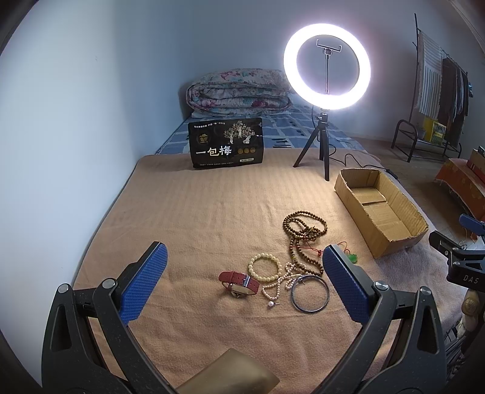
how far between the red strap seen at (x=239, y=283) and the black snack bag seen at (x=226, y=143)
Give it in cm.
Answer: 43.6cm
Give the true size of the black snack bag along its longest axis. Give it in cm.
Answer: 23.7cm
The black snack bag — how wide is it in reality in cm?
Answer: 15.1cm
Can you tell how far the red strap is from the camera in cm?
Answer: 24.6cm
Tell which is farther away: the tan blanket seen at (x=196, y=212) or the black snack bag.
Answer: the black snack bag
